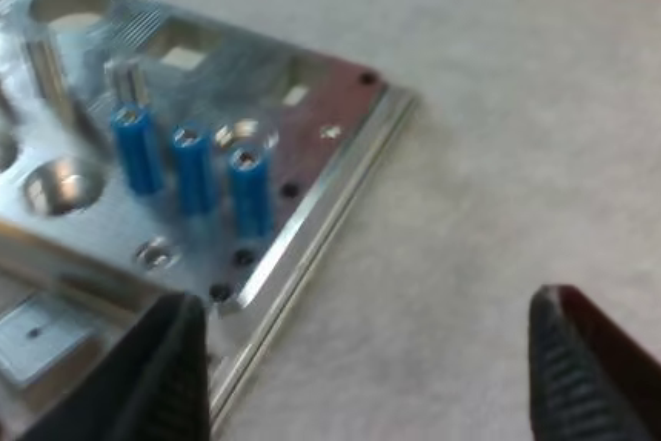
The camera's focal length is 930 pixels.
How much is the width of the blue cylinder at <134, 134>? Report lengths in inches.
0.8
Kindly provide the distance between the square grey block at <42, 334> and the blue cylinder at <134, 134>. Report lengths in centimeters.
10.1
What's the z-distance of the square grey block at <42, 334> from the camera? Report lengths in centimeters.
43.4
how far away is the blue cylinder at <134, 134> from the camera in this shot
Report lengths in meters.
0.432
